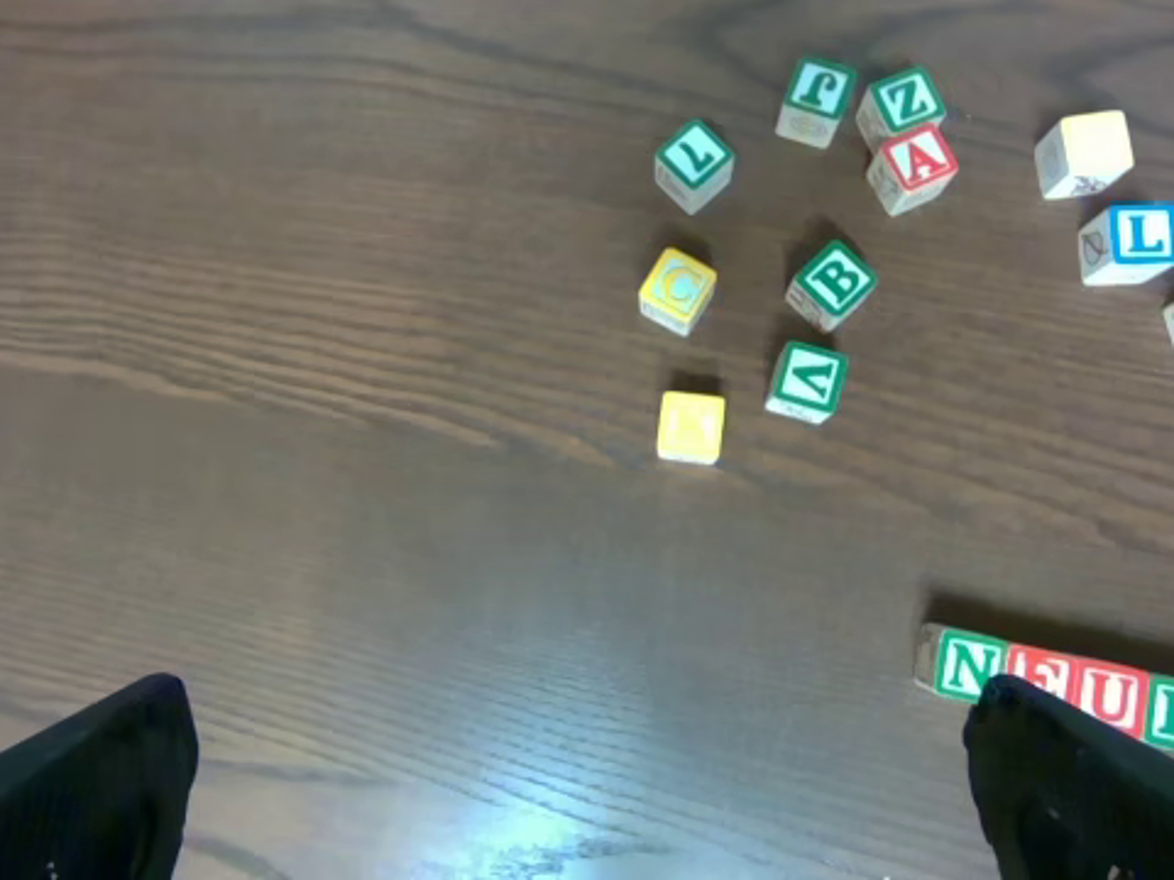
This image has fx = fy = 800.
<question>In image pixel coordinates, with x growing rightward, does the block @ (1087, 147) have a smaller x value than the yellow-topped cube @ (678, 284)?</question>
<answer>no</answer>
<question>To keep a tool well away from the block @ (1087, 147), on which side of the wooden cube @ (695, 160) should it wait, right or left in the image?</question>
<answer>left</answer>
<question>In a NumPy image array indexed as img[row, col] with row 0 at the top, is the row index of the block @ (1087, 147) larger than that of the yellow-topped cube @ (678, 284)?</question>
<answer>no</answer>
